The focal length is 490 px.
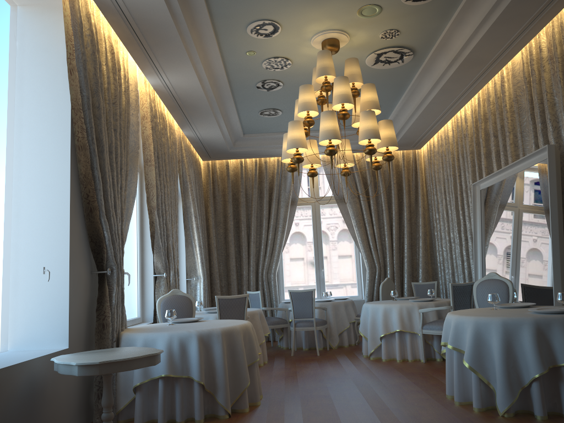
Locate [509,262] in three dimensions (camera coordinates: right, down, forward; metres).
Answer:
(3.05, 0.68, 6.54)

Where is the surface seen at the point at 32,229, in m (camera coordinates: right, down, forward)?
(-2.28, 0.17, 4.47)

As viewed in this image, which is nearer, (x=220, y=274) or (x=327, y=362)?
(x=327, y=362)

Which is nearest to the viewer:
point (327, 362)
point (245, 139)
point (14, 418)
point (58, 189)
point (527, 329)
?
point (14, 418)

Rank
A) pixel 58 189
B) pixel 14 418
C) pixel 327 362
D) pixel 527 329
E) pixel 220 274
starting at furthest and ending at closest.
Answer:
pixel 220 274, pixel 327 362, pixel 58 189, pixel 527 329, pixel 14 418

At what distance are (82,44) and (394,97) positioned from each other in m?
5.44

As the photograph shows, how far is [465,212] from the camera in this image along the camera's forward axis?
28.8ft

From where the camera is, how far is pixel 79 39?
4.65 meters

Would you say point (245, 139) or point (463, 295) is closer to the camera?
point (463, 295)

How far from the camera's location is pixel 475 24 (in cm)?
585

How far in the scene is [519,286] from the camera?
6239mm

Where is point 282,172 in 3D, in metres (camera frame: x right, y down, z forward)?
(0.01, -0.89, 11.07)

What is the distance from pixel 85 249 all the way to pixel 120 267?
44cm

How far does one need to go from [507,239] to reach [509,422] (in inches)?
125

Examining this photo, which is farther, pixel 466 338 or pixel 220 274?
pixel 220 274

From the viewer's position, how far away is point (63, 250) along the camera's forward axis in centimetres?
444

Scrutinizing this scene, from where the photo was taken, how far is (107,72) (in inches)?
208

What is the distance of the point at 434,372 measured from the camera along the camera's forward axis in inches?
246

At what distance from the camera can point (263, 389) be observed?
18.9 ft

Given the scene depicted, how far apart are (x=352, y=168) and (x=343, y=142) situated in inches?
184

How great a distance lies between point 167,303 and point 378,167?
3264mm

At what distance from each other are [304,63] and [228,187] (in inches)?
180

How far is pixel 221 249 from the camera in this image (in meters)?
11.0
